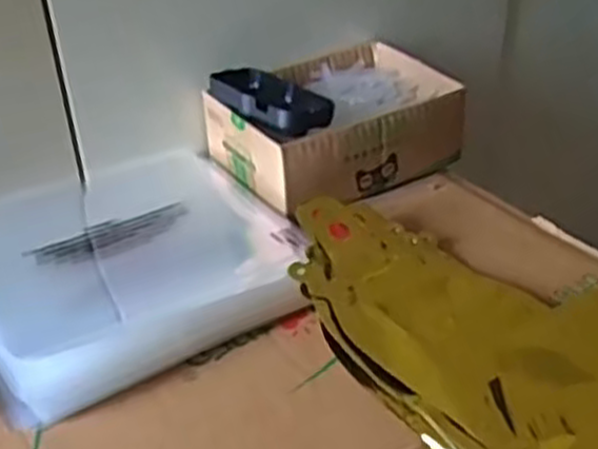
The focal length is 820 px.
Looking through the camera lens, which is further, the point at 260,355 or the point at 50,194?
the point at 50,194

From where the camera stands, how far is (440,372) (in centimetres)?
49.9

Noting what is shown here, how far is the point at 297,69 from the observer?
2.433 ft

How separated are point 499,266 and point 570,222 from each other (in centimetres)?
129.7

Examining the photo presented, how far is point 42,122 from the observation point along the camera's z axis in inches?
30.93

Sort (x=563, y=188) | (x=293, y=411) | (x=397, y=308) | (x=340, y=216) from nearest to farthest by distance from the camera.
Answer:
(x=293, y=411) < (x=397, y=308) < (x=340, y=216) < (x=563, y=188)

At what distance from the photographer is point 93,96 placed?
78.7 centimetres

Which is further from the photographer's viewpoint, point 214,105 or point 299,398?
point 214,105

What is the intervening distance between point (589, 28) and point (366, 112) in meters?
1.094

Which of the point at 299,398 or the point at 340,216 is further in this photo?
the point at 340,216

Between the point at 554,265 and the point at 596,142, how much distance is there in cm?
120.8

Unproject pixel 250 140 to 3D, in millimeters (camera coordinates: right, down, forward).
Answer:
(-38, -65, 642)

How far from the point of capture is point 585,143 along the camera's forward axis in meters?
1.727

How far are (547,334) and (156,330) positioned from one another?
0.831 feet

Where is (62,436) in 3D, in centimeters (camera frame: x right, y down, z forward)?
(-13.7, 12.3, 48.1)

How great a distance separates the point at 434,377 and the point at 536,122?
1404mm

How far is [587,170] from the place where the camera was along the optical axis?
1.752 m

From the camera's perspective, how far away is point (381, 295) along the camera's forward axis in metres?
0.543

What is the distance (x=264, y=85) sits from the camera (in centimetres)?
70.2

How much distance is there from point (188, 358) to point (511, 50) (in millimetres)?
550

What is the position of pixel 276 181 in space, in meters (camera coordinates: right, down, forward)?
(-0.017, -0.033, 0.630)

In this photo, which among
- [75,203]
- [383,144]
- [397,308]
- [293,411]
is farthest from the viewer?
[75,203]

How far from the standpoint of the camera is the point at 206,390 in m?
0.504
